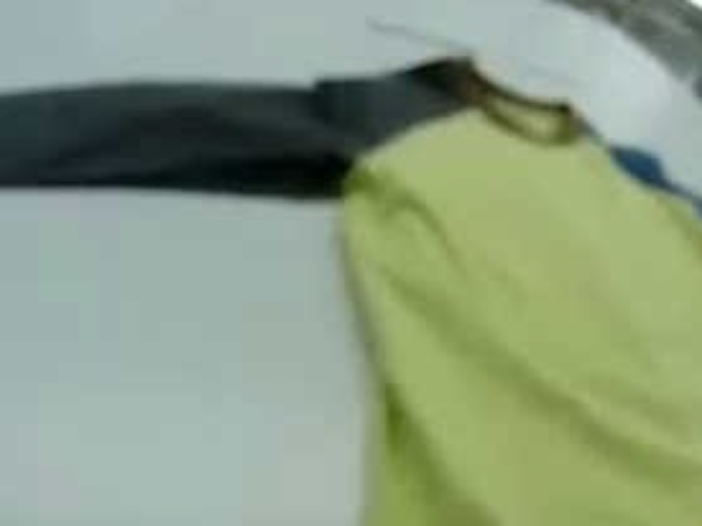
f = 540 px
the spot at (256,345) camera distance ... 20.1 cm.
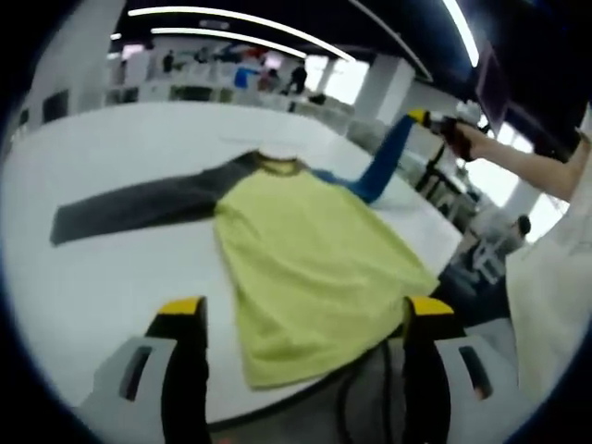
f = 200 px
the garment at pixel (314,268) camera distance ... 25.7 cm.
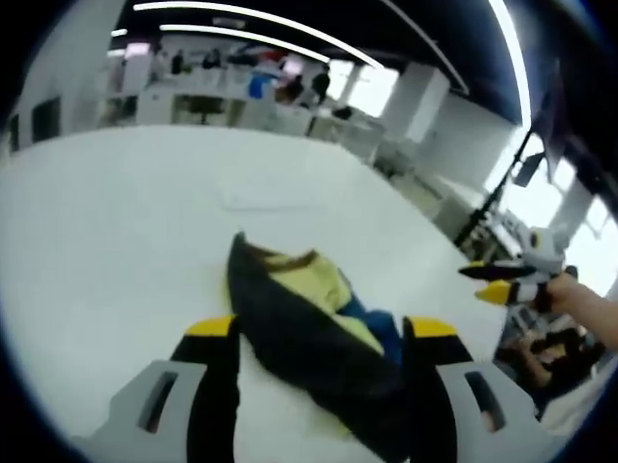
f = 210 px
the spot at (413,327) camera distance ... 9.0 cm.
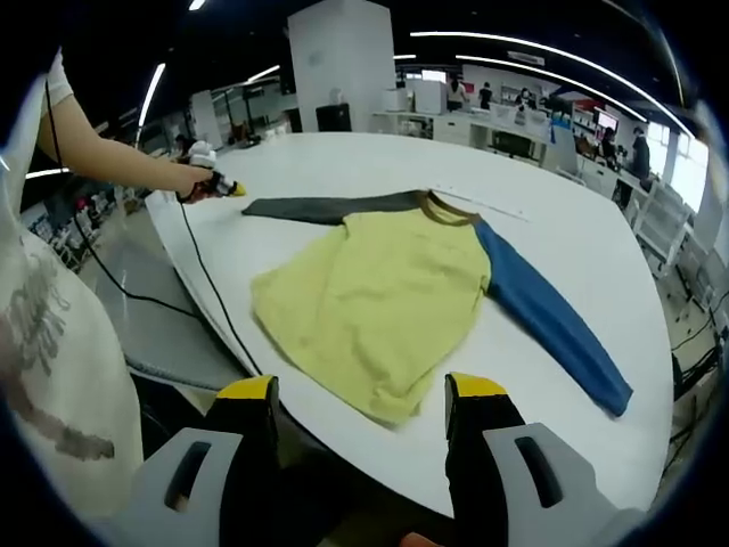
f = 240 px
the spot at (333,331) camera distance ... 29.1 cm.
